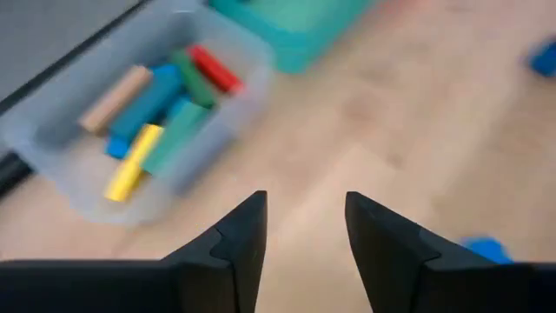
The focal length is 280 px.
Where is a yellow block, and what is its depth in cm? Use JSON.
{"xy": [124, 182], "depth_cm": 23.8}
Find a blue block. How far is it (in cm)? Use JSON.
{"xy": [118, 144], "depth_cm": 25.4}
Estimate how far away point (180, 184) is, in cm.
24.8
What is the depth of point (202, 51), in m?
0.280
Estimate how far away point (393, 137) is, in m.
0.273
